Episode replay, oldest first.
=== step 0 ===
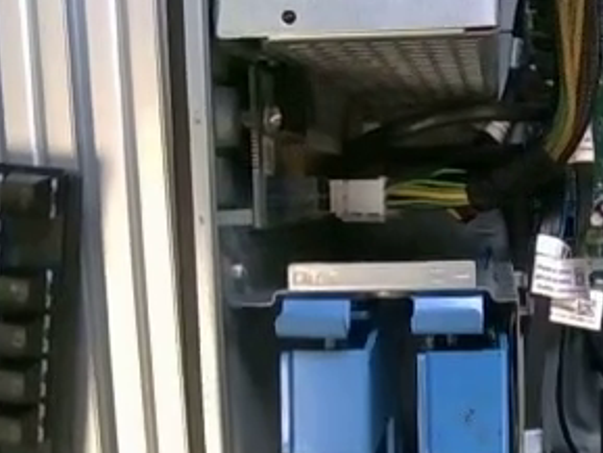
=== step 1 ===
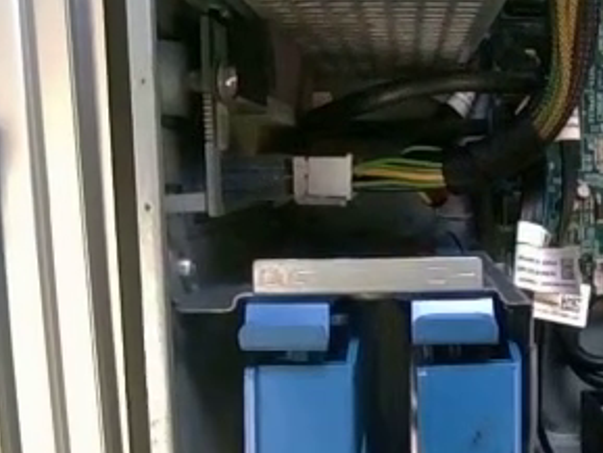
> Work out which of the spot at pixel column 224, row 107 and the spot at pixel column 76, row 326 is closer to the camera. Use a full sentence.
Of the spot at pixel column 224, row 107 and the spot at pixel column 76, row 326, the camera is closer to the spot at pixel column 224, row 107.
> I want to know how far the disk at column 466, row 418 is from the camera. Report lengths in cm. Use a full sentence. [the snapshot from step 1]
The estimated depth of the disk at column 466, row 418 from the camera is 15.6 centimetres.
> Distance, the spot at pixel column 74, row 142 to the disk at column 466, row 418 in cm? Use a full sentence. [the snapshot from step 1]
The disk at column 466, row 418 lies at a distance from the spot at pixel column 74, row 142 of about 21.7 centimetres.
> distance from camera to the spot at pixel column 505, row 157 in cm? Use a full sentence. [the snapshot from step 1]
As far as I can tell, the spot at pixel column 505, row 157 is 21.7 centimetres from the camera.
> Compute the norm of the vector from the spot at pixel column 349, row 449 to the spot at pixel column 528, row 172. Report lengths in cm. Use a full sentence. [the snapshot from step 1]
The straight-line distance between the spot at pixel column 349, row 449 and the spot at pixel column 528, row 172 is 11.3 centimetres.
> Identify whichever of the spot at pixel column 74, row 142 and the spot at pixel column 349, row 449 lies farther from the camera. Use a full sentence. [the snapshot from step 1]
Measured from the camera, the farther of the spot at pixel column 74, row 142 and the spot at pixel column 349, row 449 is the spot at pixel column 74, row 142.
